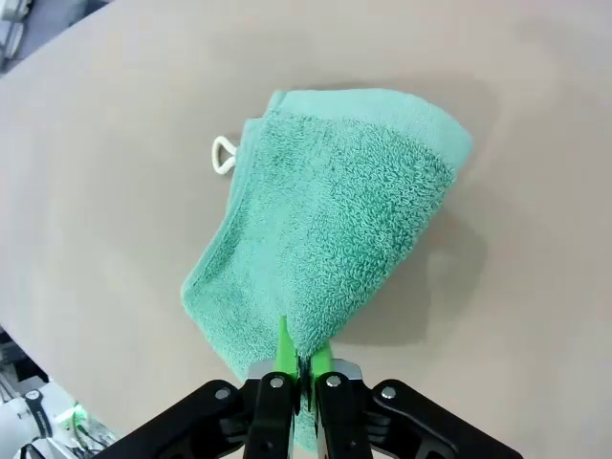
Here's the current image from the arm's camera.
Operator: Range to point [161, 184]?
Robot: The camera is 30.1 centimeters from point [161, 184].
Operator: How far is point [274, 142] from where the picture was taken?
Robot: 19.8 centimeters or so.
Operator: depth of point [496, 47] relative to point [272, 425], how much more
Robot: by 10.0 centimeters
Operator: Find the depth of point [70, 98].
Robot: About 36.8 centimeters.
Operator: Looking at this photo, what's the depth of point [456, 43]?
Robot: Approximately 19.1 centimeters.
